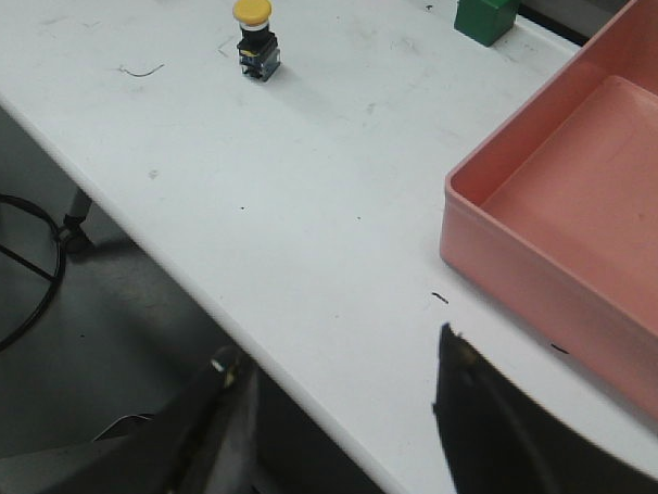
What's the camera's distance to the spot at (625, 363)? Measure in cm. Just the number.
36.1

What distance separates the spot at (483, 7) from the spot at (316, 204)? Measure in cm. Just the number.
27.8

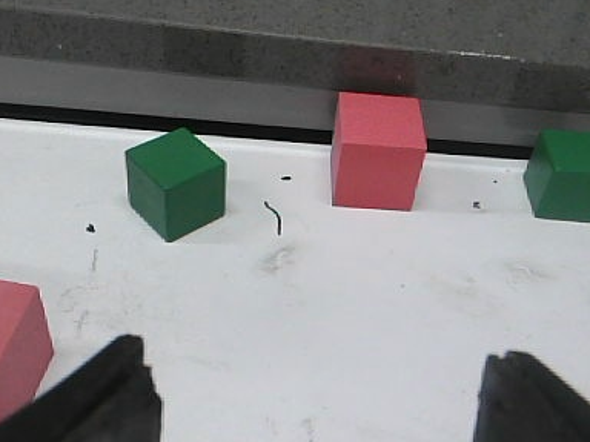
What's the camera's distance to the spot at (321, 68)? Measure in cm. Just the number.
55.3

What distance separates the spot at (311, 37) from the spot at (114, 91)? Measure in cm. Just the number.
15.7

